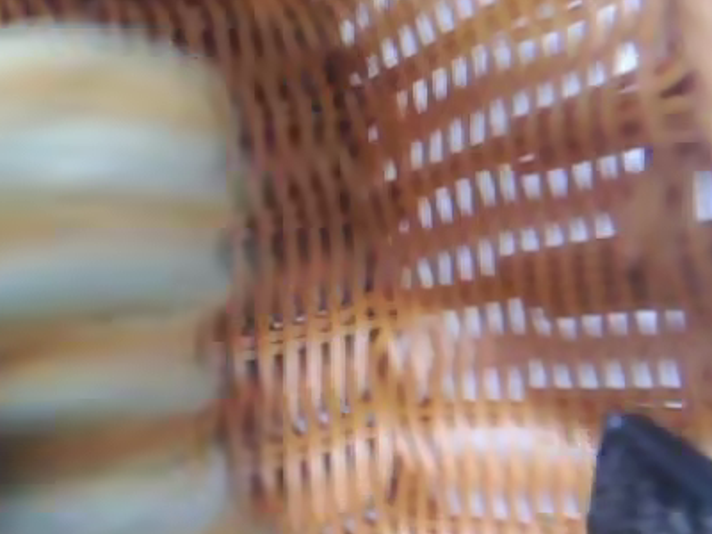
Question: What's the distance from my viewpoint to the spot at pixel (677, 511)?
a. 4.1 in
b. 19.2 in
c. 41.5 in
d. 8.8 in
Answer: a

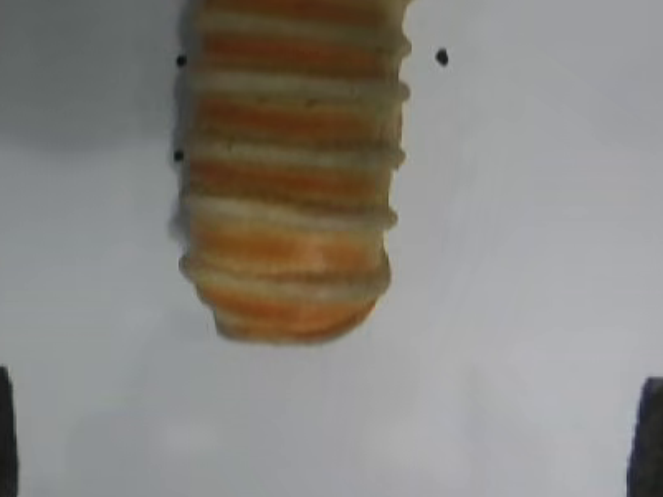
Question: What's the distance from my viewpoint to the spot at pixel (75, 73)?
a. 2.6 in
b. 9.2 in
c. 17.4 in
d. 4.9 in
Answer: b

